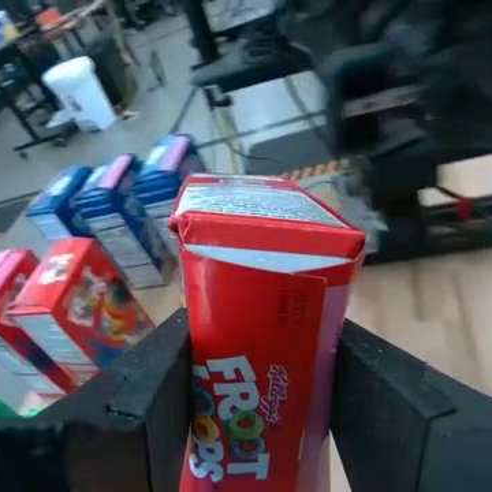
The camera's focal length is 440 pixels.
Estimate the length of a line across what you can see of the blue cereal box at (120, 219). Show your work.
Physical span ≈ 12.9 cm
Opposite edges: (102, 166), (143, 286)
Apparent span = √((143 - 102)² + (286 - 166)²) = 127 px
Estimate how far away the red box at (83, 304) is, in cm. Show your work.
Physical span ≈ 7.9 cm
Opposite edges: (41, 346), (116, 272)
Apparent span = √((116 - 41)² + (346 - 272)²) = 105 px
Depth = focal length × physical span / apparent span = 440 × 7.9 / 105 = 33.1 cm
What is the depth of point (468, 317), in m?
0.46
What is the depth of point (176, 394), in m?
0.08
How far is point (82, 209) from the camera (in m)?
0.41
